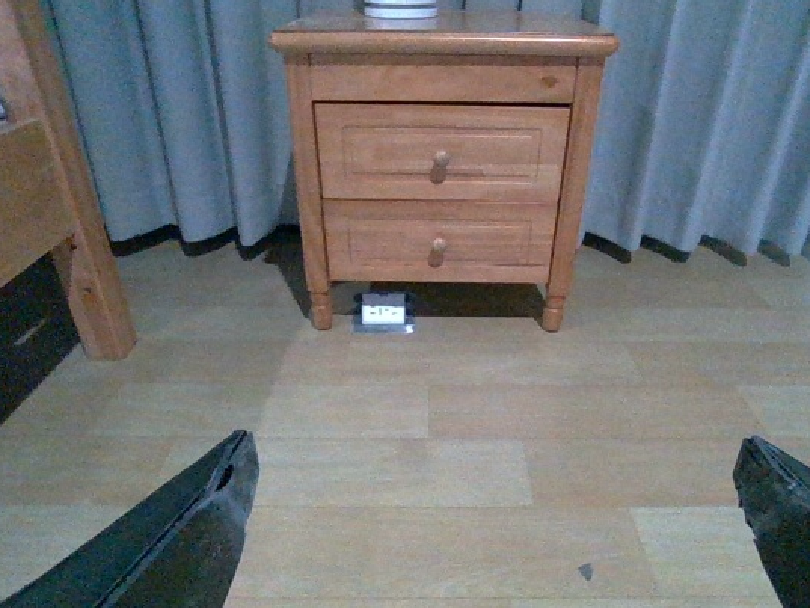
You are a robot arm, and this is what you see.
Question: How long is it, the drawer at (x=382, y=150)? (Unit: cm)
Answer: Maybe 36.5 cm.

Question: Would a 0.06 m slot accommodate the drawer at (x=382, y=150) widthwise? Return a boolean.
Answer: False

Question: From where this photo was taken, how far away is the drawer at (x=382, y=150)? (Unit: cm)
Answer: About 89.7 cm.

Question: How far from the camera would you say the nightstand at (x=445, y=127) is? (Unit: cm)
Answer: Close to 88.6 cm.

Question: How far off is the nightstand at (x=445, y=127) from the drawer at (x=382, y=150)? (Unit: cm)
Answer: Best guess: 10.0 cm.

